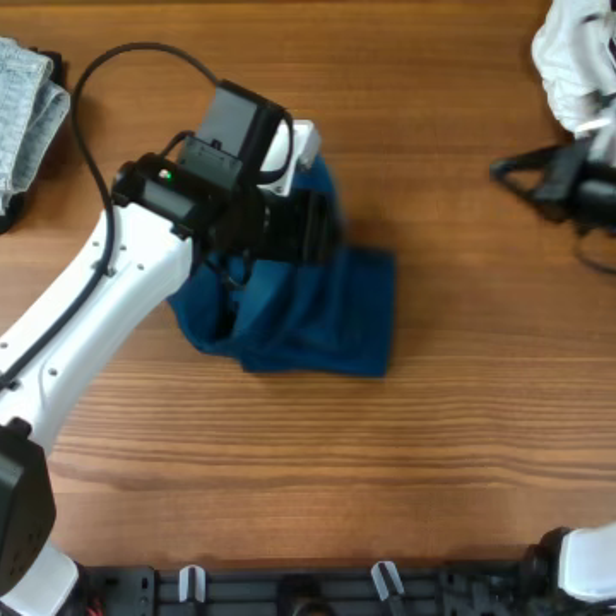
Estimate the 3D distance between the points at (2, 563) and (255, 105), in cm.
35.5
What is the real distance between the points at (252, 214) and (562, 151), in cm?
31.4
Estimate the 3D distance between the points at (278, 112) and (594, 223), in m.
0.328
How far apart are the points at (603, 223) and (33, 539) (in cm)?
55.8
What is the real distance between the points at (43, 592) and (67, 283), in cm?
29.4
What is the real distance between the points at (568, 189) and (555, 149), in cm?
5.8
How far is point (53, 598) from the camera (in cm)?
65.6
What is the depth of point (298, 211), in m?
0.690
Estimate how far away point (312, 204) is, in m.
0.682
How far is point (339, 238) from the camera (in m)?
0.762
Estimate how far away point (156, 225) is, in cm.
52.3
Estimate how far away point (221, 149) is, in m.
0.591
